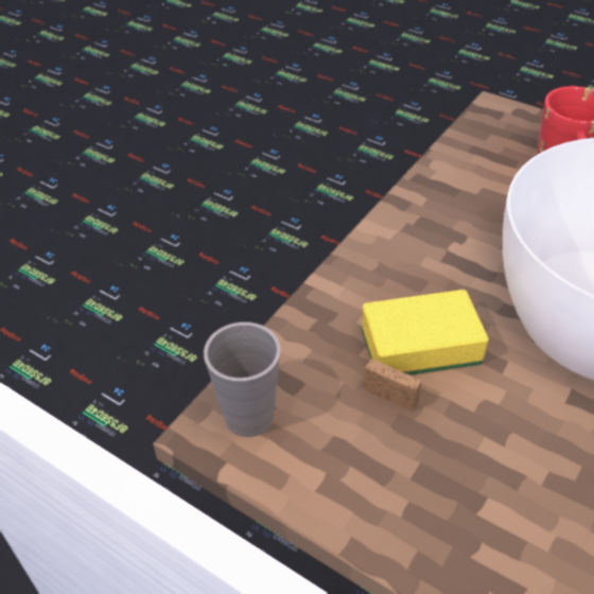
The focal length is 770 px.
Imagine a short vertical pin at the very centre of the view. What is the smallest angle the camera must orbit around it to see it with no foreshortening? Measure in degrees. 46
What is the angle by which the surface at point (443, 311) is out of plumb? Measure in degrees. 90
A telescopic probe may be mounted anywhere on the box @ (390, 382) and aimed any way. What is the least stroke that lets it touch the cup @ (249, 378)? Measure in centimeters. 8.6
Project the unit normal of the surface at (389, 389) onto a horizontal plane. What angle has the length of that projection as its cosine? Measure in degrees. 0
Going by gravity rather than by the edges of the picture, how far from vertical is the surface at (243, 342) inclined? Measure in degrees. 6
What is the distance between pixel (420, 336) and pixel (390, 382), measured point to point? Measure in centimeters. 5.8
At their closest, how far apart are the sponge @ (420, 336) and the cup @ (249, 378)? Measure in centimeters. 10.3
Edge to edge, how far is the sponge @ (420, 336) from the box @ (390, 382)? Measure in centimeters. 0.4
